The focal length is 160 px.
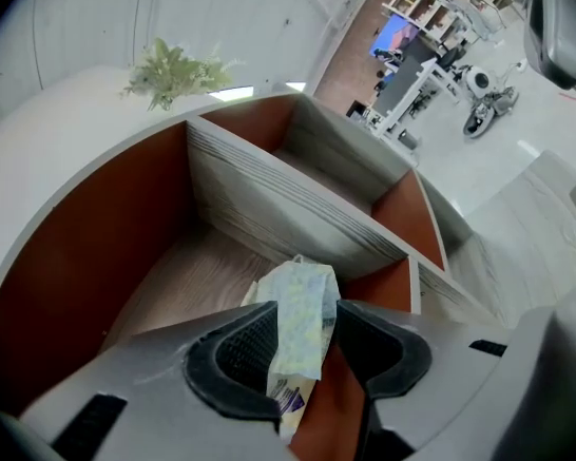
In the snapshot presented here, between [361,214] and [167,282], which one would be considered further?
[167,282]

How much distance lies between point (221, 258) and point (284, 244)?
0.082 meters

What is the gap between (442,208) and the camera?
27.3 centimetres

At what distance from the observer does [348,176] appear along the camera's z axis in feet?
1.105

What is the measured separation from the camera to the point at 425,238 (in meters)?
0.161

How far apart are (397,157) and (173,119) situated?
35.2 cm

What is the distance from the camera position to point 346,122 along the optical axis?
25.5 cm

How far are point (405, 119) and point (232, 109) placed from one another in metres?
4.434

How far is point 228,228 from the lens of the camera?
184 mm

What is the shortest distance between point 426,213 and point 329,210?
0.182 metres

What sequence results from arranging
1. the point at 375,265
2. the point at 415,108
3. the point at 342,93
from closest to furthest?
the point at 375,265 → the point at 415,108 → the point at 342,93

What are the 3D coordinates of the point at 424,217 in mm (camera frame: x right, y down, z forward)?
(191, -16, 178)

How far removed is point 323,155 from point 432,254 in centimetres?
28.3

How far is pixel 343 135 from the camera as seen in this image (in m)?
0.276

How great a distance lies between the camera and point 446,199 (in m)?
0.261

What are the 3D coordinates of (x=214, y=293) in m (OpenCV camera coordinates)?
(-0.080, 0.069, 0.162)

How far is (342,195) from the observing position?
338mm

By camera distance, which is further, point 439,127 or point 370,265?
point 439,127

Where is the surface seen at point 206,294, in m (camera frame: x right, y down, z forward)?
(-0.089, 0.070, 0.159)

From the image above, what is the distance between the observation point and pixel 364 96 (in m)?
3.024

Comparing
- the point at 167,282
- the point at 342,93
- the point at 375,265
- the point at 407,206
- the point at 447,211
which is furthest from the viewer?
the point at 342,93

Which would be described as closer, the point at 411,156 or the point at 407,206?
the point at 407,206

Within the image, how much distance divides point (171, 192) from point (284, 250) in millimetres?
124
